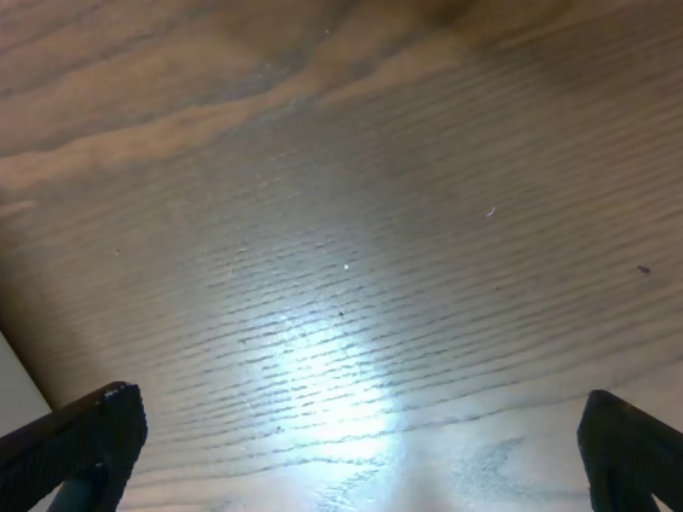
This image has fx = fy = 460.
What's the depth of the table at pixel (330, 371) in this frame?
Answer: Around 0.228 m.
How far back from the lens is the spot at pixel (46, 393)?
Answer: Around 0.248 m.
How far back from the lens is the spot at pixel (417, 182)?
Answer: Around 0.198 m.
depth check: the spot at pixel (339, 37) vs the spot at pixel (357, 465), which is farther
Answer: The spot at pixel (357, 465).
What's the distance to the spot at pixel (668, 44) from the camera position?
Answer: Around 0.174 m.
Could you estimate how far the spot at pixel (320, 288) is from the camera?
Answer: Around 0.216 m.
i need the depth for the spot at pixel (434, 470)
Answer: Around 0.239 m.
